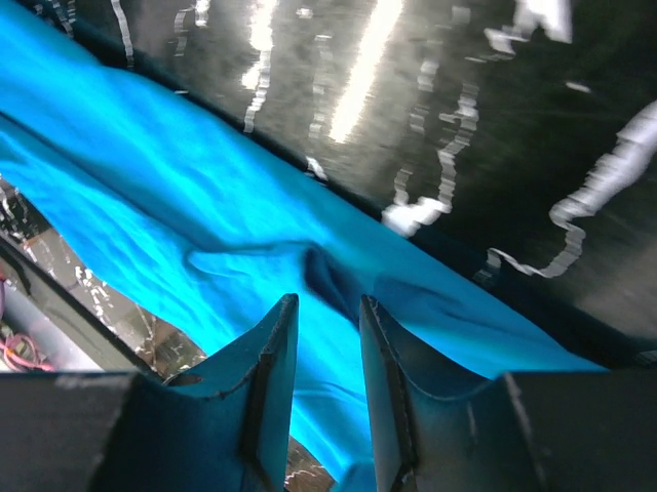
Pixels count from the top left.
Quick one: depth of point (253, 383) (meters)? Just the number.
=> 0.074
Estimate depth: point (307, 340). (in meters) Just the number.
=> 0.180
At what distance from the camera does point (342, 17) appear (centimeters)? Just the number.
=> 11.2
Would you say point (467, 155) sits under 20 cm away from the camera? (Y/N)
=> Y
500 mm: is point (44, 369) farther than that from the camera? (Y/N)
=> Y
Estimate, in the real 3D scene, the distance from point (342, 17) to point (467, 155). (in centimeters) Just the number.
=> 5.2
